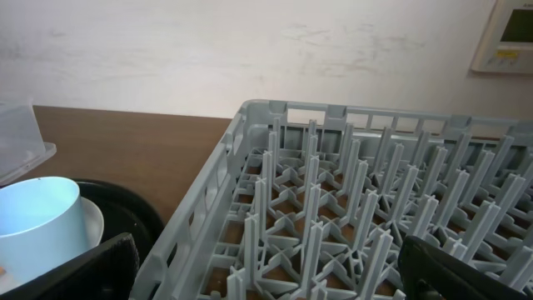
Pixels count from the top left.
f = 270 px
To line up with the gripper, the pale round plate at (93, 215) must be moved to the right in this image.
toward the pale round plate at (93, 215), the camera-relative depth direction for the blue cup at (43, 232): farther
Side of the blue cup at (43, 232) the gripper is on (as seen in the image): right
